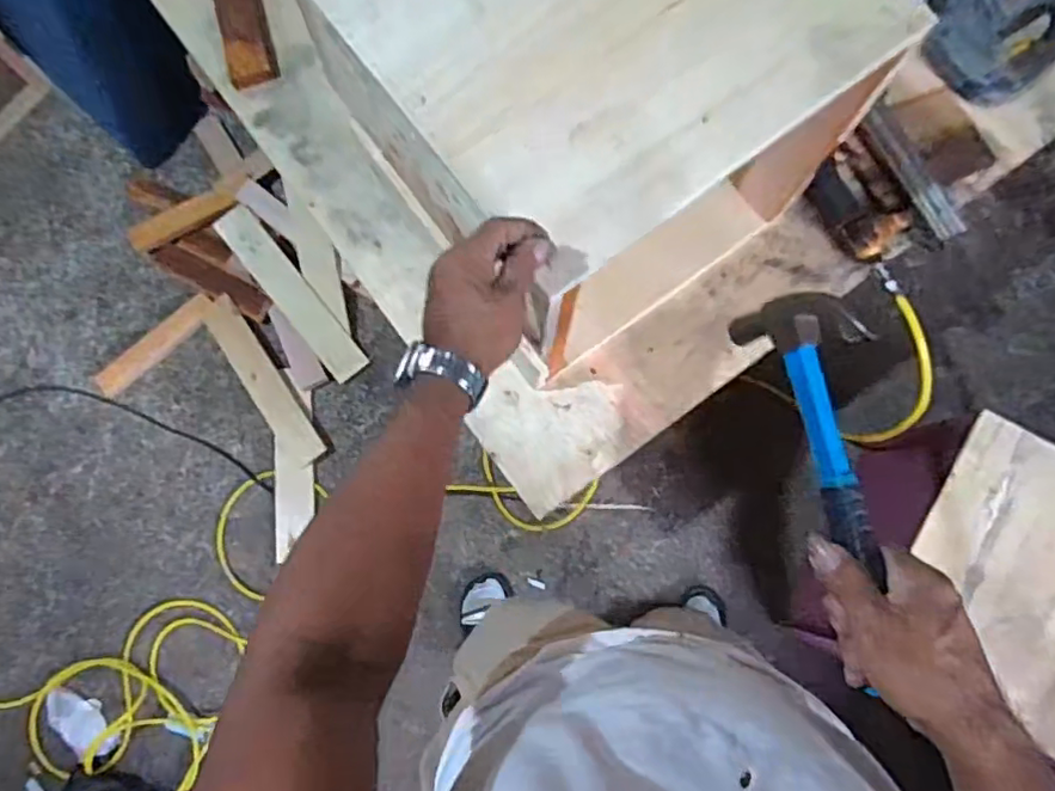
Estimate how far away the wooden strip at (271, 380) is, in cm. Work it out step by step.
Edge pixels: (215, 302), (314, 462)
True size: about 39.6 cm
Size in the image = sqrt((314 - 215)^2 + (462 - 302)^2) = 188 px
Focal length: about 670 px
Depth = focal length * true size / size in the image = 670 * 39.6 / 188 = 141.1 cm
